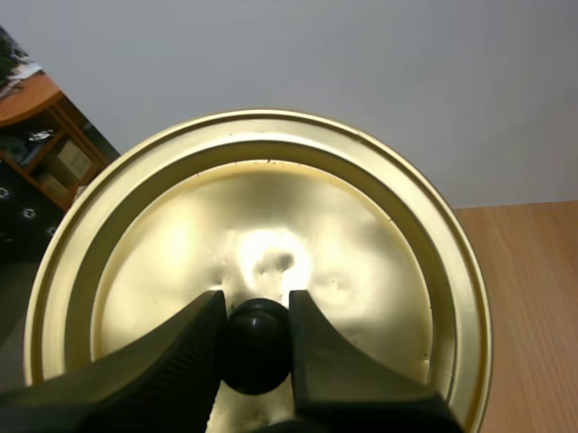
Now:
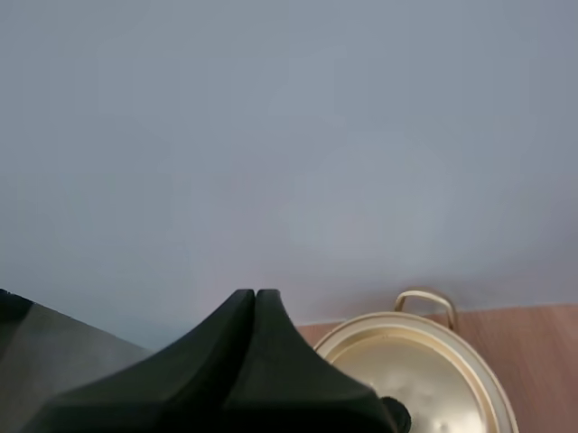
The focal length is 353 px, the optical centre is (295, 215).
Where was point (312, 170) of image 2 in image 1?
[344, 80]
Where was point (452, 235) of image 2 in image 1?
[420, 136]
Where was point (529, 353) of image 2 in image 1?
[465, 231]
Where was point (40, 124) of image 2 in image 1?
[213, 38]
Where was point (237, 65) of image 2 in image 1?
[319, 15]
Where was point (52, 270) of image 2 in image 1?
hidden
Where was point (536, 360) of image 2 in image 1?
[469, 234]
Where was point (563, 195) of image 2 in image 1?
[478, 110]
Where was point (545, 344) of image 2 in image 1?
[476, 226]
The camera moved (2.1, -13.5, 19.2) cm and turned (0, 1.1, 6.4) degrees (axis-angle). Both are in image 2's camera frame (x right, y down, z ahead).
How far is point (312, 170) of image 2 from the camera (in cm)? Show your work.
In image 1: (344, 80)
Lens distortion: small
Without the rotation = (344, 80) rotated by (0, -1.1, -6.4) degrees = (322, 76)
Disparity in y = 76 - 170 = -94 px
Pixels from centre = 76 - 215 = -139 px
Depth = (focal length * move down - pixels from centre * move ahead) / disparity = (353 * (-13.5) - (-139) * 19.2) / (-94) = (-4765.5 - (-2668.8)) / (-94) = -2096.7 / (-94) = 22.3 cm
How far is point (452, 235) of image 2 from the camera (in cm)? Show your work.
In image 1: (420, 136)
Lens distortion: small
Without the rotation = (420, 136) rotated by (0, -1.1, -6.4) degrees = (403, 124)
Disparity in y = 124 - 235 = -111 px
Pixels from centre = 124 - 215 = -91 px
Depth = (focal length * move down - pixels from centre * move ahead) / disparity = (353 * (-13.5) - (-91) * 19.2) / (-111) = (-4765.5 - (-1747.2)) / (-111) = -3018.3 / (-111) = 27.2 cm
